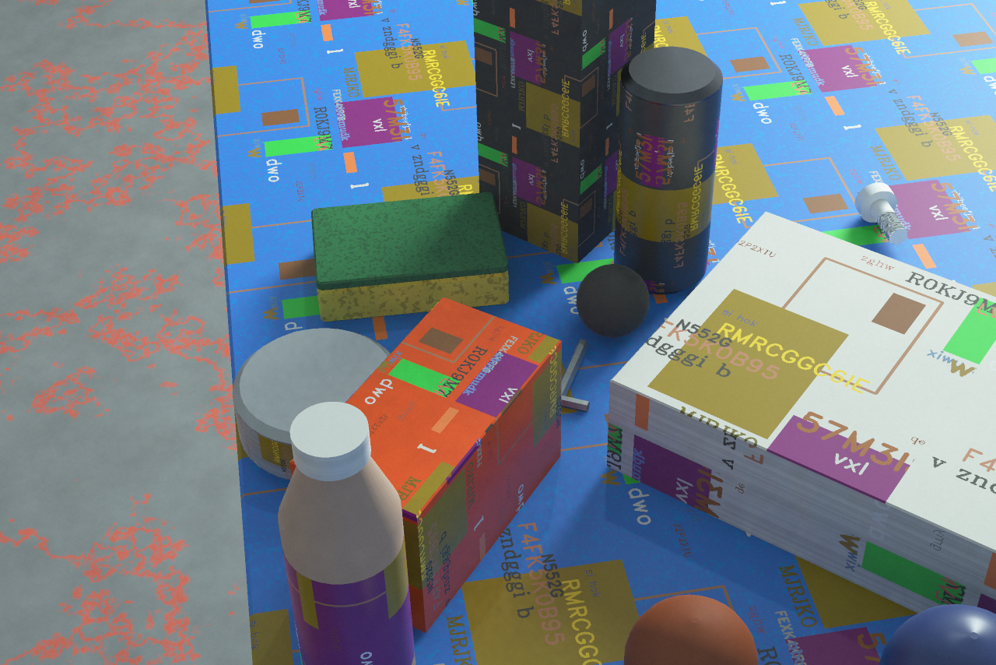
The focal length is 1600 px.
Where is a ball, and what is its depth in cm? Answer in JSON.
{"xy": [612, 300], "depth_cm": 84.8}
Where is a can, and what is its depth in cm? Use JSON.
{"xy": [667, 166], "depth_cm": 83.7}
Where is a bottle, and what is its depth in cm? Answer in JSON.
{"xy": [344, 545], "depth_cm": 62.0}
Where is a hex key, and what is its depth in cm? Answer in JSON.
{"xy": [570, 377], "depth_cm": 84.5}
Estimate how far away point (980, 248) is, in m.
0.927
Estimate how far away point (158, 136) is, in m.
2.239
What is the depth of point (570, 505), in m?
0.784
